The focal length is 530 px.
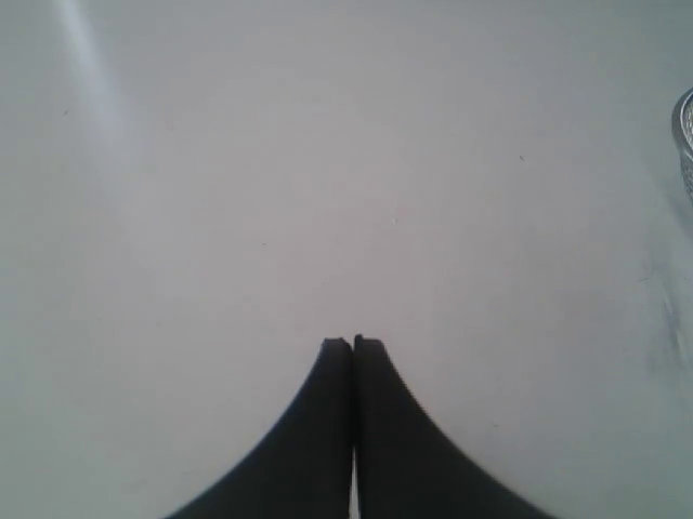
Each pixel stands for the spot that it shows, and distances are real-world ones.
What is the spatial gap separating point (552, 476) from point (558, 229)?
0.162m

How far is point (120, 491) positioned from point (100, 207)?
0.620 ft

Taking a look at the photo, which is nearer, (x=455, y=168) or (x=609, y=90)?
(x=455, y=168)

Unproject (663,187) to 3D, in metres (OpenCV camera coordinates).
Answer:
(0.222, -0.034, 0.376)

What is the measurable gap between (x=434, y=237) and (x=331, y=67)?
24.4 centimetres

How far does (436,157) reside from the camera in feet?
1.305

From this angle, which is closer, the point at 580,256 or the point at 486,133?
the point at 580,256

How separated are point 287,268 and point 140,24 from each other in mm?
399

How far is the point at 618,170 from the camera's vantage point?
15.36 inches

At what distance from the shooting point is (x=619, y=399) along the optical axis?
10.06 inches

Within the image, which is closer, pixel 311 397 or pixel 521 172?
pixel 311 397

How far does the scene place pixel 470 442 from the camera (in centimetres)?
23.7

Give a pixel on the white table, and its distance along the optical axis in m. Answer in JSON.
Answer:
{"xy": [325, 163], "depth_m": 0.388}

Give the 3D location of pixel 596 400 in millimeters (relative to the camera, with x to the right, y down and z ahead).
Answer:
(119, 78, 255)

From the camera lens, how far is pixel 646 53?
0.541 meters

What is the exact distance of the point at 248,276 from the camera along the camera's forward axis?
305 mm

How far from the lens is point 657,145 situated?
16.36 inches

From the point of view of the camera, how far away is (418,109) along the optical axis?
1.476 feet
